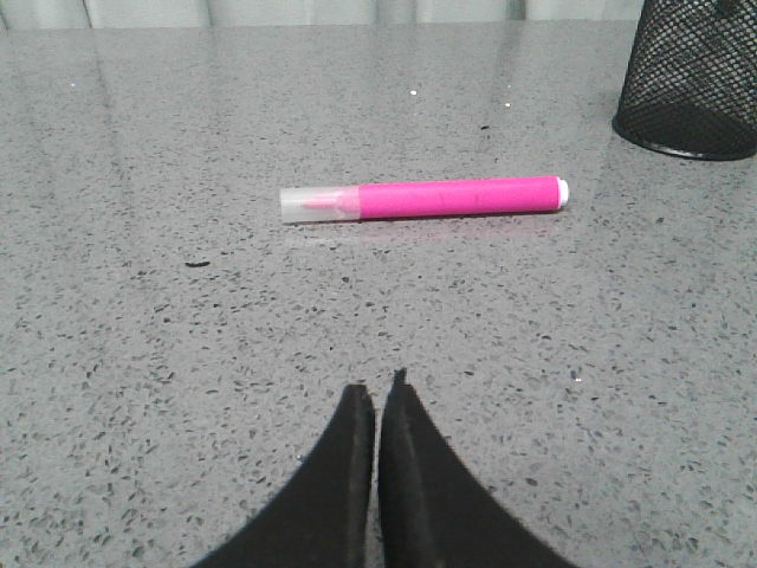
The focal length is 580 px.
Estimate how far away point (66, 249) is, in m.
0.245
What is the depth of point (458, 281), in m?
0.228
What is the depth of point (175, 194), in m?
0.286
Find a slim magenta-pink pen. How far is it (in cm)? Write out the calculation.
Pixel: (447, 198)
Edges: (282, 205), (568, 192)
Apparent size = √((568 − 282)² + (205 − 192)²) = 286 px
True size ≈ 13.0 cm
Distance = focal length × true size ÷ apparent size = 580 × 13.0 ÷ 286 = 26.4 cm
